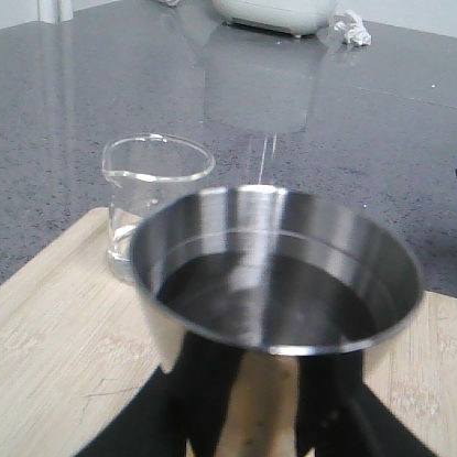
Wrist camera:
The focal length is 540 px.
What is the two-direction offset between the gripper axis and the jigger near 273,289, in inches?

0.2 right / 0.9 up

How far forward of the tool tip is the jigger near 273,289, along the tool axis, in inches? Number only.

0.3

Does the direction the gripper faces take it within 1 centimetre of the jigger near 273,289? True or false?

False

